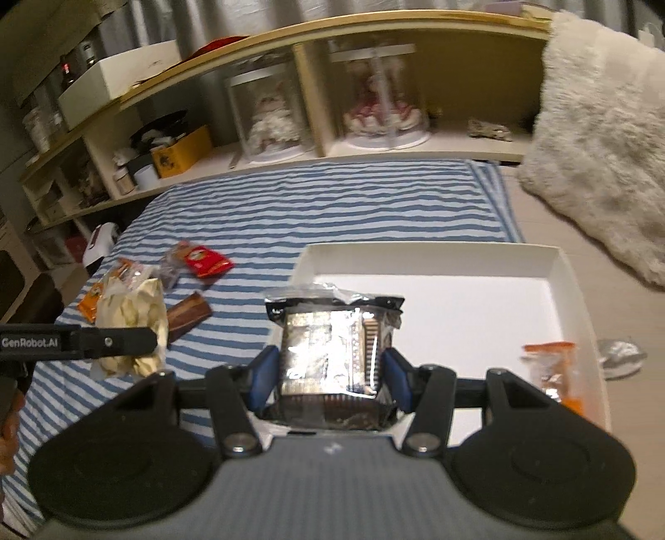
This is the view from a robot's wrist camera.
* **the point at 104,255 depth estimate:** 66 cm
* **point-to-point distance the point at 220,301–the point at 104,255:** 53 cm
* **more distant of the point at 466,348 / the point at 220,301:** the point at 220,301
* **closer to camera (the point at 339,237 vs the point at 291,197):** the point at 339,237
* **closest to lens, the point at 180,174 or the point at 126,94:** the point at 126,94
